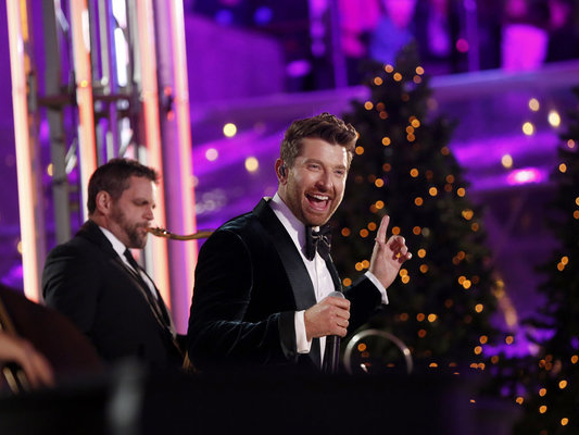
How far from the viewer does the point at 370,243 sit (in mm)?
11639

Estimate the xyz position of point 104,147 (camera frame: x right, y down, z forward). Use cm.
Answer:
(-80, -30, 914)

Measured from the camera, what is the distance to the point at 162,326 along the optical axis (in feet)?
21.4

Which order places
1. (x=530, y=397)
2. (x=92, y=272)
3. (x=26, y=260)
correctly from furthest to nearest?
1. (x=530, y=397)
2. (x=26, y=260)
3. (x=92, y=272)

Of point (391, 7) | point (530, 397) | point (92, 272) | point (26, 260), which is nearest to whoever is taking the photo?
point (92, 272)

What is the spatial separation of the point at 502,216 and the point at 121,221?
9.96m

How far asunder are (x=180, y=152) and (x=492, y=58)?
449 inches

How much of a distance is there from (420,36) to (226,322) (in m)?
16.2

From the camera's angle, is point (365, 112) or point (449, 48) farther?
point (449, 48)

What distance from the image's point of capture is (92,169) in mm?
8386

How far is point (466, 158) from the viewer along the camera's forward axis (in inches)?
644

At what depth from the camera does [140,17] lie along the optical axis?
29.4 ft

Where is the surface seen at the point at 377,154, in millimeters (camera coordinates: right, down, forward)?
(505, -358, 12084)

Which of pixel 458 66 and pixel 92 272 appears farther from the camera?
pixel 458 66

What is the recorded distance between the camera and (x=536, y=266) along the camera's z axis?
11947 mm

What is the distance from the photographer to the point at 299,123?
530 centimetres

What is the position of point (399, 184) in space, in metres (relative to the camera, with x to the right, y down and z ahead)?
(0.63, -0.19, 12.08)

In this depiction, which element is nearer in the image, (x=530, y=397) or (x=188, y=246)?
(x=188, y=246)

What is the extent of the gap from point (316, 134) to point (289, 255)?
32 centimetres

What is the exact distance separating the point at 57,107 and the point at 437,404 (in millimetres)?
6473

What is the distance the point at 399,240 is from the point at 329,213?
0.23 meters

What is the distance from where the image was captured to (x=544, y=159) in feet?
52.5

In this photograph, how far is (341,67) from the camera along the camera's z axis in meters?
19.8
